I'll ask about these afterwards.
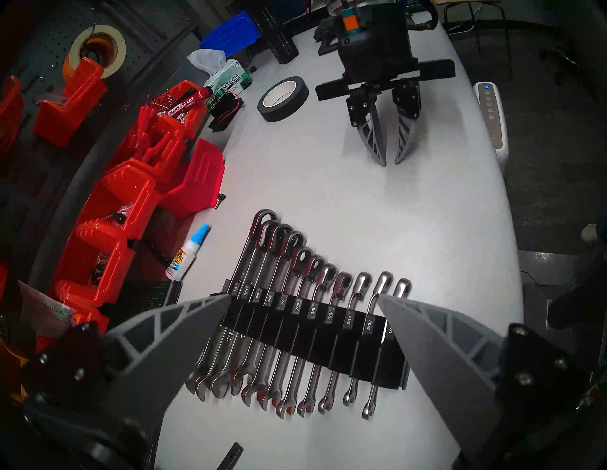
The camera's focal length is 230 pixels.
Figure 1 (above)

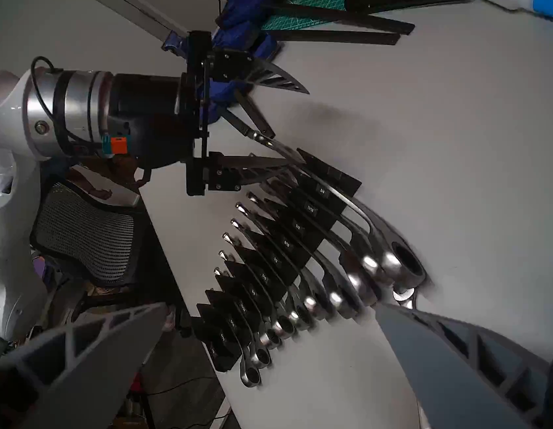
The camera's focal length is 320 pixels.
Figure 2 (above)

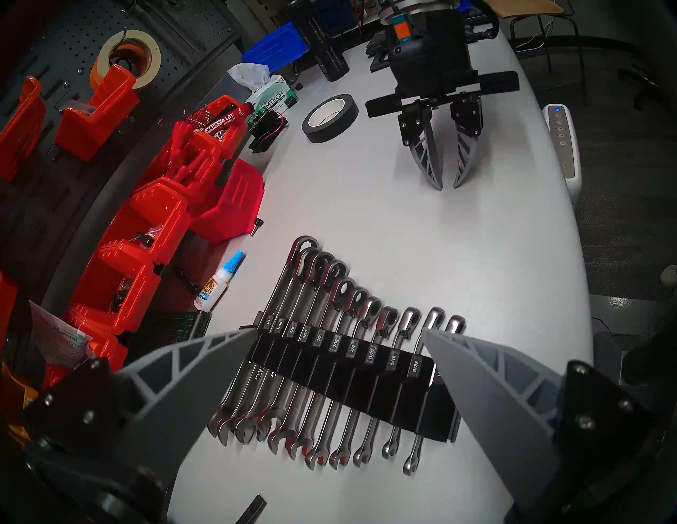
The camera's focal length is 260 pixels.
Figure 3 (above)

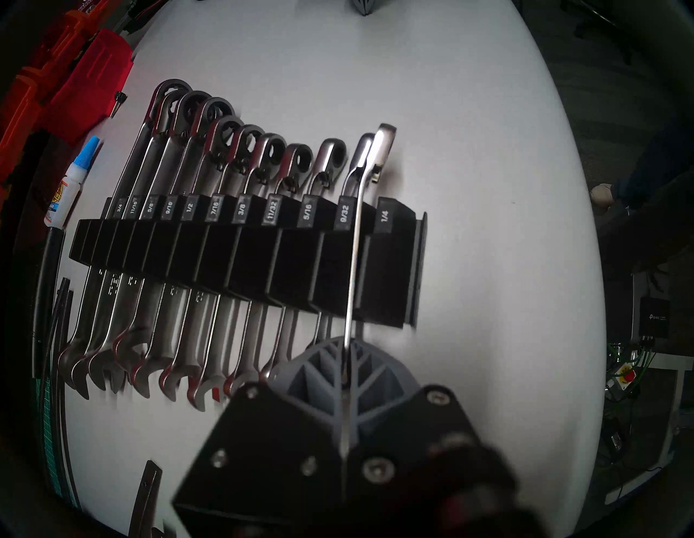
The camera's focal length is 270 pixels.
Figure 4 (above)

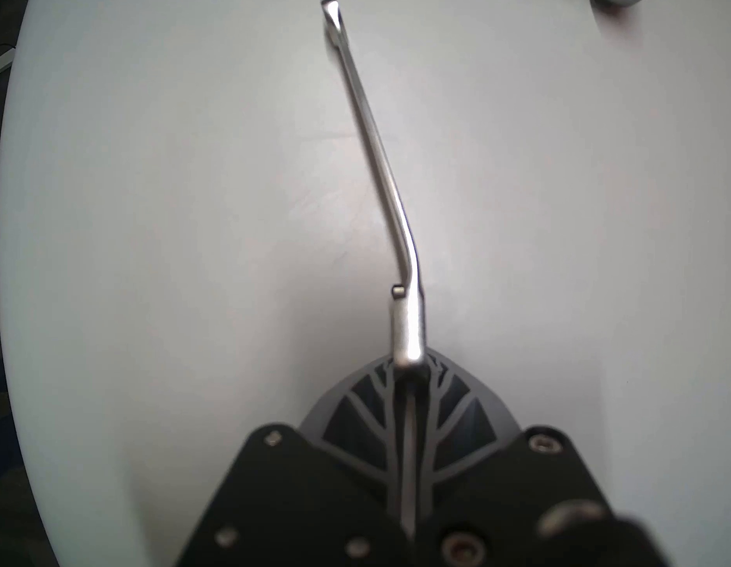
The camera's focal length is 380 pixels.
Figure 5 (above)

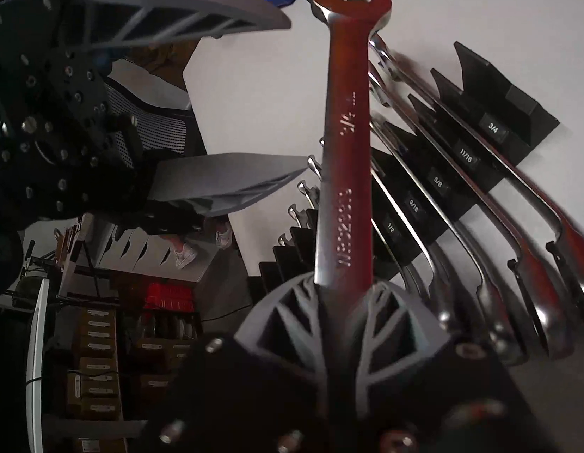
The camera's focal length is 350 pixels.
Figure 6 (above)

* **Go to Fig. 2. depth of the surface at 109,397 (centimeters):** 7.4
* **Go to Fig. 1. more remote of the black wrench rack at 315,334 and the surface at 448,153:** surface at 448,153
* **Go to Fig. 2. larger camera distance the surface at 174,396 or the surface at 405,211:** surface at 174,396
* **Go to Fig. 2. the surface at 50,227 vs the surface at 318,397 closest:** surface at 318,397
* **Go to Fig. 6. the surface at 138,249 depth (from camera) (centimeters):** 225.2
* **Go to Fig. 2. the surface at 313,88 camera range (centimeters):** 38.2
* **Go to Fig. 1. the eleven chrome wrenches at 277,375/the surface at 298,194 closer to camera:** eleven chrome wrenches at 277,375
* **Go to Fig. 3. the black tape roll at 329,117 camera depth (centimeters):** 44.8
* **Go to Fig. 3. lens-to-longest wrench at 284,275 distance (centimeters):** 30.0
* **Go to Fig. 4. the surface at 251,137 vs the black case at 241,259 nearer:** black case at 241,259
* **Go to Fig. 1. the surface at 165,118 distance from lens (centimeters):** 36.6
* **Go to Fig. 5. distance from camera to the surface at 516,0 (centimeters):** 12.2
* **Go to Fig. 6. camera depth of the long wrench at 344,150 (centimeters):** 11.7
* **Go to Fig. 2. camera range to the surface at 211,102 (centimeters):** 54.1
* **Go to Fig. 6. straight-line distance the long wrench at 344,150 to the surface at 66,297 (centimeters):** 249.0
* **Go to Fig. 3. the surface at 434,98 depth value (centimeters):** 22.4
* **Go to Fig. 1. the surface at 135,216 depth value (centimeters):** 31.9
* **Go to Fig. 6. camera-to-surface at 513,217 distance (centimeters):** 15.0
